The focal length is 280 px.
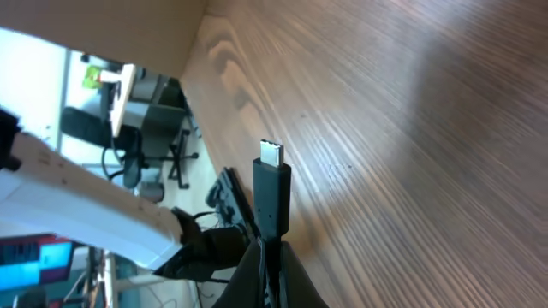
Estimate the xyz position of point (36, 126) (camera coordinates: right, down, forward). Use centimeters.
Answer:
(-168.5, -19.4, 197.2)

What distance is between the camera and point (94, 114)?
81.67 inches

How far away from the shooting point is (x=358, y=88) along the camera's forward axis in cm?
32.6

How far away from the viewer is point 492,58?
227 millimetres

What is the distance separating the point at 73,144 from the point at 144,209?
2.353 m

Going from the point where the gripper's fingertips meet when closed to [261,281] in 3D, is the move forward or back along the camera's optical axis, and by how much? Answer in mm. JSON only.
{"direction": "back", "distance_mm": 25}

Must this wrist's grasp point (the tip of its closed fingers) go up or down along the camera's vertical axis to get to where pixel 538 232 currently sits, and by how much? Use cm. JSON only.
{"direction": "down", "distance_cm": 2.3}

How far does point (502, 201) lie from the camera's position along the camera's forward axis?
217 millimetres

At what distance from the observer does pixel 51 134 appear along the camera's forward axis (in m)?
2.056

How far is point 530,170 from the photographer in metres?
0.205

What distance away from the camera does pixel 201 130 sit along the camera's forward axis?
64.5cm

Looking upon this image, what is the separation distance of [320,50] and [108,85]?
1910 mm

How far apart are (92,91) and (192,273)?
6.958 feet

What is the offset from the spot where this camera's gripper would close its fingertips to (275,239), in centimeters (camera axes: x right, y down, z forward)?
(0.2, -0.5, 0.2)

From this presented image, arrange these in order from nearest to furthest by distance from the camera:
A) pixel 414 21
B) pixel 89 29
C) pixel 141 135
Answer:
1. pixel 414 21
2. pixel 89 29
3. pixel 141 135

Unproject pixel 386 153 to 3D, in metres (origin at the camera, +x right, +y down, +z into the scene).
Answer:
(0.122, 0.000, 0.293)

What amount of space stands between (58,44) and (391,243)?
0.737 m

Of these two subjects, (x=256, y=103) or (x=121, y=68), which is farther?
(x=121, y=68)

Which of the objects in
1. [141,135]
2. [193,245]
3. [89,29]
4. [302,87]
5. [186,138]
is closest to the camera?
[193,245]

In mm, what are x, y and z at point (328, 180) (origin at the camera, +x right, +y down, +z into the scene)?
(72, 35, 351)

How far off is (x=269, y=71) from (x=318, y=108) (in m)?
0.134

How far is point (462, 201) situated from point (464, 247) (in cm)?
3.9

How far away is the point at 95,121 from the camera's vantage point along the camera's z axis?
6.610 ft

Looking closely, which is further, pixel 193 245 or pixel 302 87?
pixel 302 87

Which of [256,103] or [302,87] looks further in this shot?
[256,103]

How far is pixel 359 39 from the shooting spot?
1.078ft

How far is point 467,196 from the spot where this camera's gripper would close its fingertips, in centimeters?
21.9
